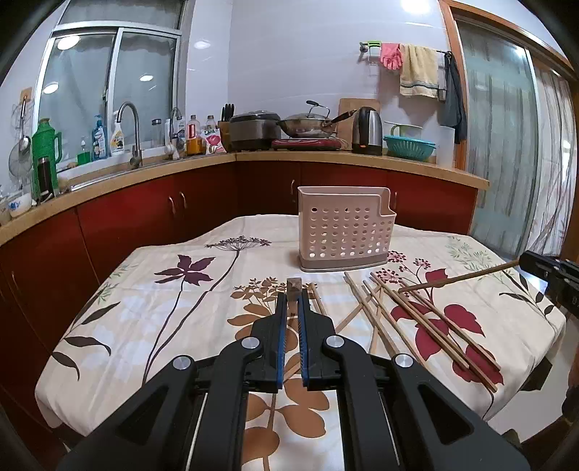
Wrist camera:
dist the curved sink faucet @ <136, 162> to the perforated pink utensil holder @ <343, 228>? roughly 112.7 centimeters
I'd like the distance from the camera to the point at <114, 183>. Approximately 51.9 centimeters.
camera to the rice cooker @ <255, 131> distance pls It's 108.7 centimeters away.
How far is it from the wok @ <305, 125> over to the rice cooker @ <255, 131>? Roughly 28.2 centimeters.
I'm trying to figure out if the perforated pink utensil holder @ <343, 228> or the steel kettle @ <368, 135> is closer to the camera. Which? The perforated pink utensil holder, I think.
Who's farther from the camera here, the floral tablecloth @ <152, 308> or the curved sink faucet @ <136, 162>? the curved sink faucet
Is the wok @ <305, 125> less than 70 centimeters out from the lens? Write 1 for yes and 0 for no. 0
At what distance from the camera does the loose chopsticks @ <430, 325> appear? The camera is 26.3 centimeters from the loose chopsticks @ <430, 325>.
